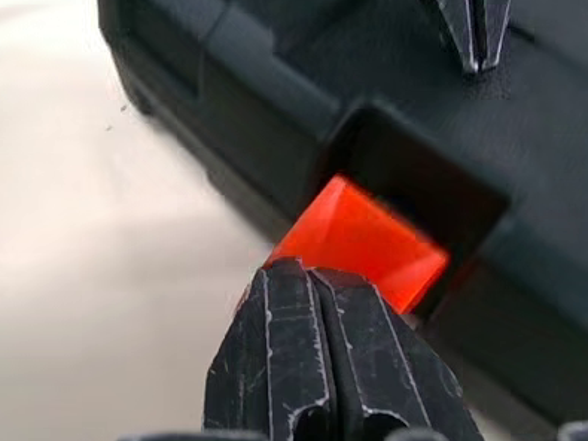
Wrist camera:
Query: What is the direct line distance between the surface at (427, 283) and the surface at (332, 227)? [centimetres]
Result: 2.1cm
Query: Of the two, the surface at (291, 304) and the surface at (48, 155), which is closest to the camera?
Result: The surface at (291, 304)
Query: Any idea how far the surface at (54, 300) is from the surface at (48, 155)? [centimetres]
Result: 5.2cm
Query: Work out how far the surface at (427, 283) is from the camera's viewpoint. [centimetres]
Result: 11.4cm
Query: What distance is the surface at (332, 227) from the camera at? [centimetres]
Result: 11.2cm
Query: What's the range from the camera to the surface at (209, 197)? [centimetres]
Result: 17.9cm
